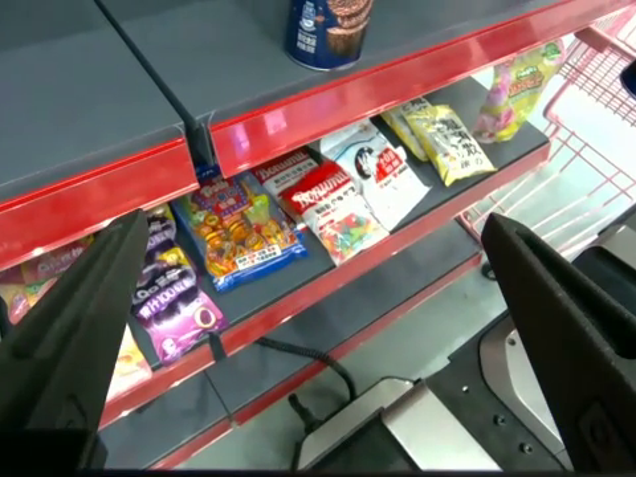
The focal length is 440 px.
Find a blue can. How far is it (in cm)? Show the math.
Position in the image: (329, 21)
Opposite edges: (286, 35), (363, 35)
Apparent span = 363 - 286 = 77 px
Real span ~ 5.9 cm
Depth = focal length * real span / apparent span = 440 * 5.9 / 77 = 33.7 cm
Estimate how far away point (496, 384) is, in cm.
36.8
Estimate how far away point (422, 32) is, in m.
0.391
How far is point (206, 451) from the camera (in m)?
1.039
